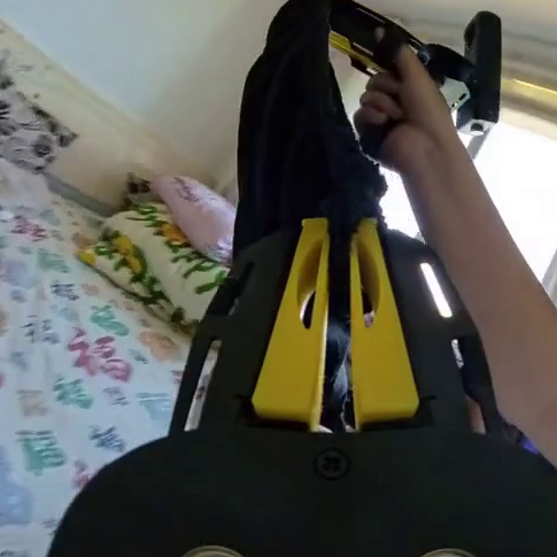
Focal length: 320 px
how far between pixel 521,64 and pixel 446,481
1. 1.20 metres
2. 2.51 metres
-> 2.
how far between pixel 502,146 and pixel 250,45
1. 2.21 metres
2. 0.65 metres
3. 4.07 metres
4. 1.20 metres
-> 1.
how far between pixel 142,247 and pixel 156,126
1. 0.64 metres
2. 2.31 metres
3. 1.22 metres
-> 3.
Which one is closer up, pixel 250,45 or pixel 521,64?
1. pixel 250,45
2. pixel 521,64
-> 2.
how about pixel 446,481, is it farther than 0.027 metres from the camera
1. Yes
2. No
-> 1.
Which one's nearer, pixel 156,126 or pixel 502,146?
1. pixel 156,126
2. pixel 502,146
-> 2.
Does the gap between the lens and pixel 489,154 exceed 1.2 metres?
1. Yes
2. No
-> 1.
